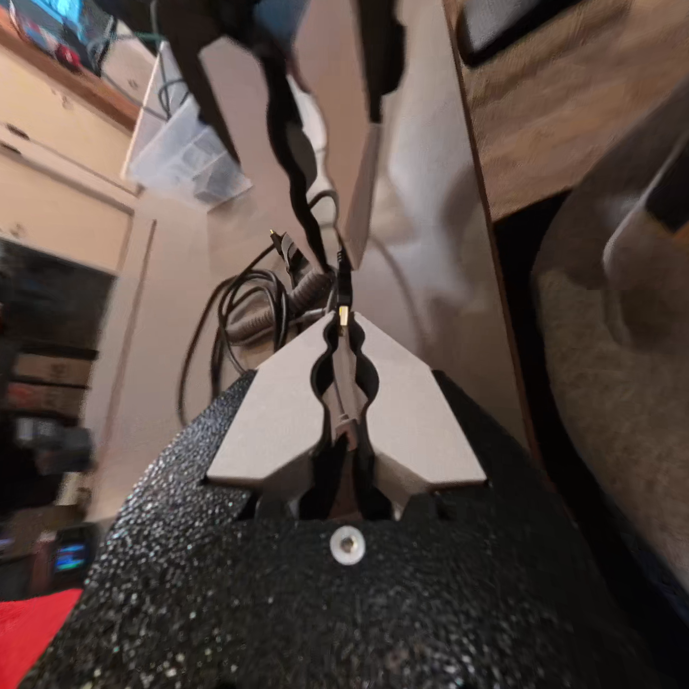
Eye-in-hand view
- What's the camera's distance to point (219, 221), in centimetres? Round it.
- 40 centimetres
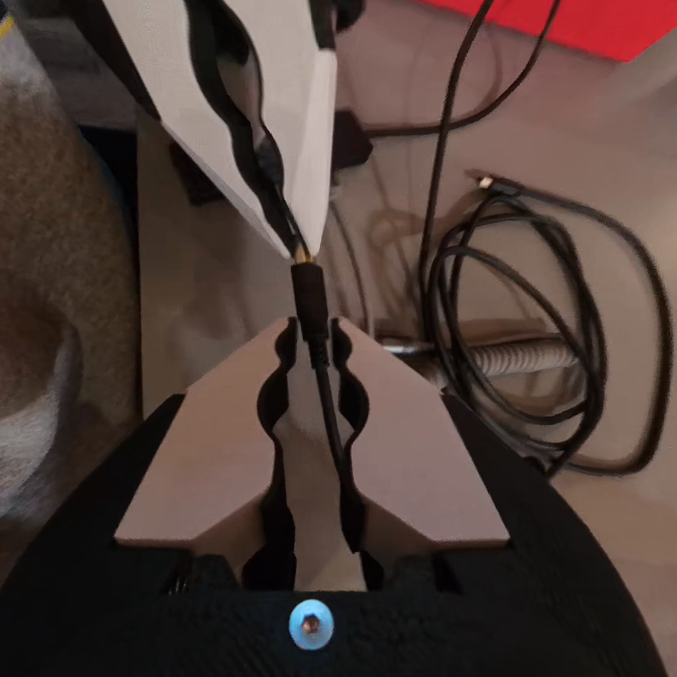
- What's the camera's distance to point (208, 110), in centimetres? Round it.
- 13 centimetres
